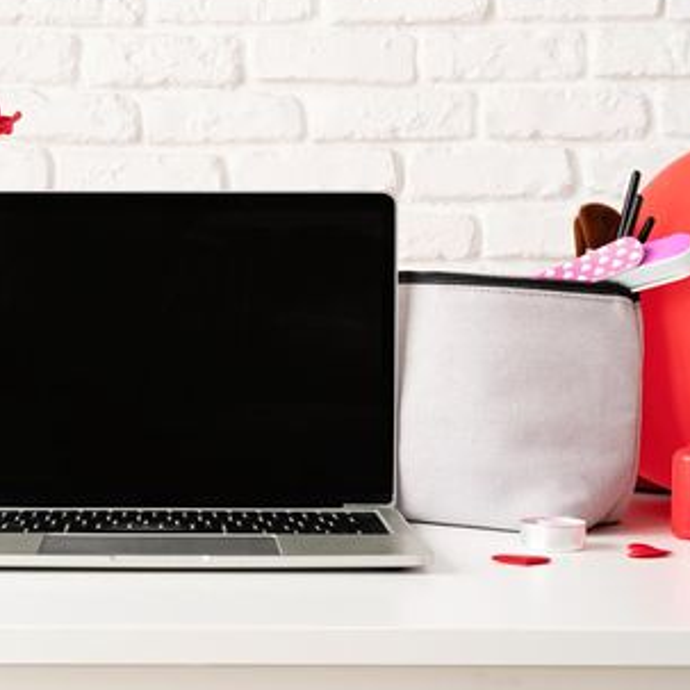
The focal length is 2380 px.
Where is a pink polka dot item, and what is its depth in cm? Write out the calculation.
Pixel: (600, 263)
Edge pixels: (536, 276), (643, 249)
Apparent size = √((643 − 536)² + (276 − 249)²) = 110 px
Actual size ≈ 7.3 cm
Depth = focal length × actual size ÷ apparent size = 2380 × 7.3 ÷ 110 = 157.9 cm
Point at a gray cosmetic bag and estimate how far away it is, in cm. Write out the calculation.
Pixel: (515, 399)
Edge pixels: (488, 276), (543, 513)
Apparent size = √((543 − 488)² + (513 − 276)²) = 243 px
Actual size ≈ 15.9 cm
Depth = focal length × actual size ÷ apparent size = 2380 × 15.9 ÷ 243 = 155.7 cm
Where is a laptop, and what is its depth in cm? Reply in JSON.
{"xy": [160, 383], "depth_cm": 157.6}
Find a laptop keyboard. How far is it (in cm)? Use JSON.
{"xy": [167, 520], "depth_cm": 153.9}
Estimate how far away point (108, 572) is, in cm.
143.1
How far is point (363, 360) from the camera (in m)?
1.573
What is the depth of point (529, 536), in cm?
150.8
